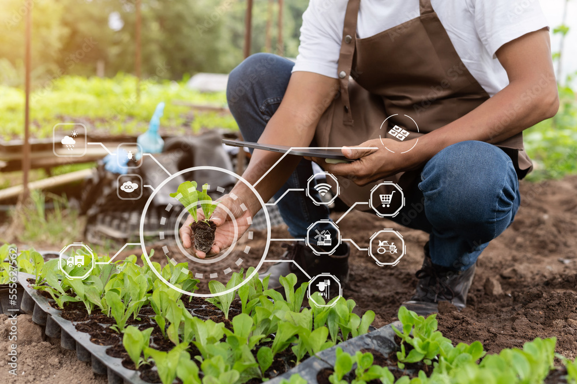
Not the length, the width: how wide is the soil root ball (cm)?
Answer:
4 centimeters
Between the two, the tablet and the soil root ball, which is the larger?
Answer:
the tablet
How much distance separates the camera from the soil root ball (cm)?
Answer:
104 centimeters
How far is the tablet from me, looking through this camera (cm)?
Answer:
105 centimeters
